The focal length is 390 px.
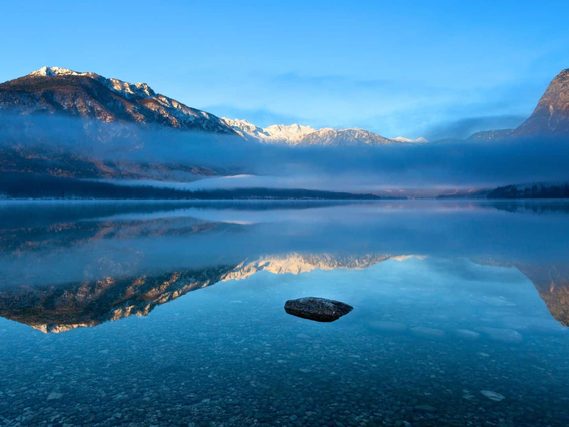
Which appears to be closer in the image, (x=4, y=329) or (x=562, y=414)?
(x=562, y=414)

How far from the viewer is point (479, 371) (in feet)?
39.8

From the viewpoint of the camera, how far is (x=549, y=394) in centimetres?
1082

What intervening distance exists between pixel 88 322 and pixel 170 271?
36.2 ft

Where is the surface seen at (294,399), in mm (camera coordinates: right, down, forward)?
(229, 4732, 9975)

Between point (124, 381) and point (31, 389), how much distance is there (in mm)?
2349

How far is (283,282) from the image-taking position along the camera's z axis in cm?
2469

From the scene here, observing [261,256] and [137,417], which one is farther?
[261,256]

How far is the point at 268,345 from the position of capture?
13816mm

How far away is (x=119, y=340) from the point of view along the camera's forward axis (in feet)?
44.8

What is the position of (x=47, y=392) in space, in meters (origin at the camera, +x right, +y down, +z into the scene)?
(-6.19, 4.68, 9.70)

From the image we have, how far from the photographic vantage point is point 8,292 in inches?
751

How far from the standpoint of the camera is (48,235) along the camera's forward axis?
4715 centimetres

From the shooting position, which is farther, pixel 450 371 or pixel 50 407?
pixel 450 371

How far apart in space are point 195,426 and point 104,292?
13.6m

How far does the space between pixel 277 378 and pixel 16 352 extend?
8.65 meters

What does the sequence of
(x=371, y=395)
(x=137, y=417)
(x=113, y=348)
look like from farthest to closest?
(x=113, y=348), (x=371, y=395), (x=137, y=417)

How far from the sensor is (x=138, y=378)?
1072 cm

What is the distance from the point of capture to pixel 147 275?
24634 mm

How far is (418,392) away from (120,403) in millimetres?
7694

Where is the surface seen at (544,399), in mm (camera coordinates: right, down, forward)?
(6576, 4744, 10548)

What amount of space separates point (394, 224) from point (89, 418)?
69.8 meters

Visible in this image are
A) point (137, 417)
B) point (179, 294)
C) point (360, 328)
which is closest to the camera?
point (137, 417)
